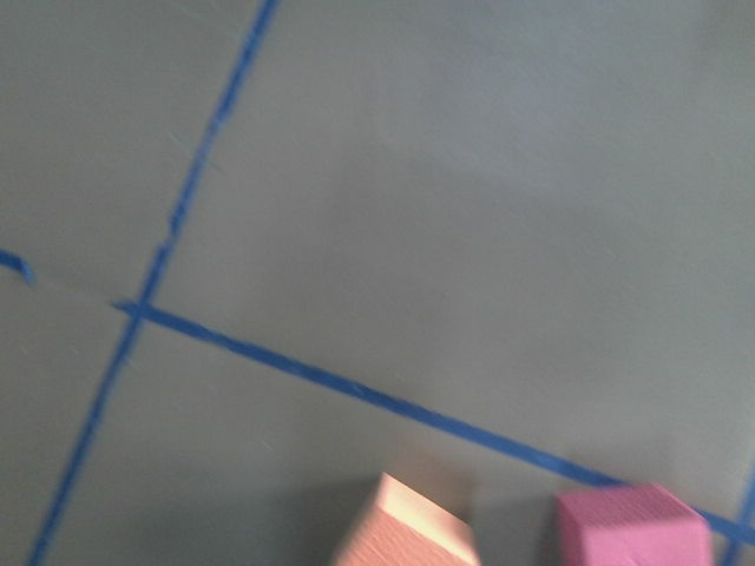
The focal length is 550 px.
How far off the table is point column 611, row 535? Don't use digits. Six centimetres.
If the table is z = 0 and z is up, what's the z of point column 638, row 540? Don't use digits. Six centimetres.
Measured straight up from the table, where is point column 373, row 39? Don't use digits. Zero centimetres.
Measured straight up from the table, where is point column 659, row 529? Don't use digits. Six centimetres.
